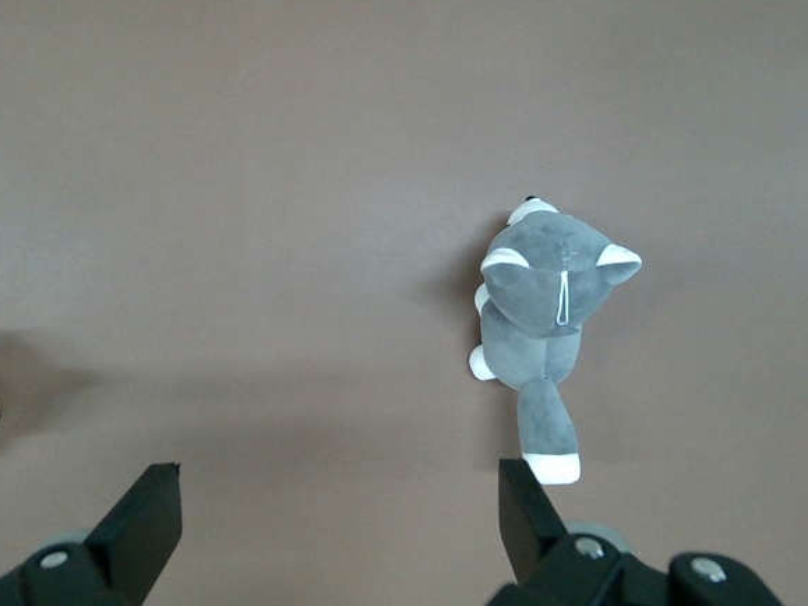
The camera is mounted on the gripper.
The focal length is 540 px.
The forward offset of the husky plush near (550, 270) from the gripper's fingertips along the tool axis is 30.6 cm.
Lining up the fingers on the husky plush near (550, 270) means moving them 16.5 cm right and 2.7 cm up.
